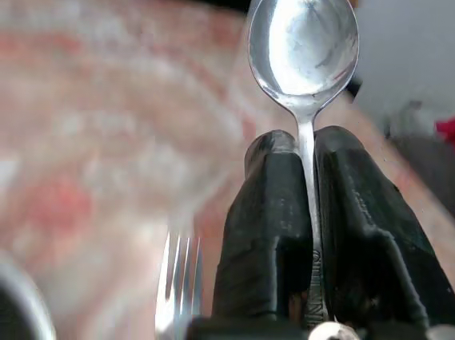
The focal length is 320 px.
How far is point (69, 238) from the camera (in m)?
0.197
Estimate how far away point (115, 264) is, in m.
0.191
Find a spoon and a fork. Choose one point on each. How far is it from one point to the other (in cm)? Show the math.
Spoon: at (302, 34), depth ≈ 12.1 cm
Fork: at (178, 295), depth ≈ 18.6 cm
Offset across the image ≈ 14.3 cm
Depth offset = 18.6 - 12.1 = 6.5 cm
Straight-line distance = √(offset across the image² + depth offset²) = √(14.3² + 6.5²) = 15.7 cm
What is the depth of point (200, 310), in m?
0.182
